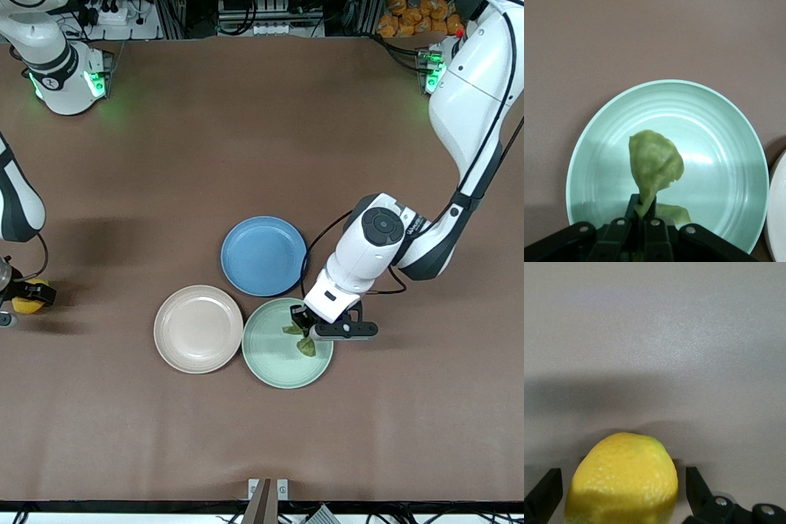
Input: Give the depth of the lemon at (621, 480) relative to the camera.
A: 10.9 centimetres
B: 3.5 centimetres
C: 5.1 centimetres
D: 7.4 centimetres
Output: A
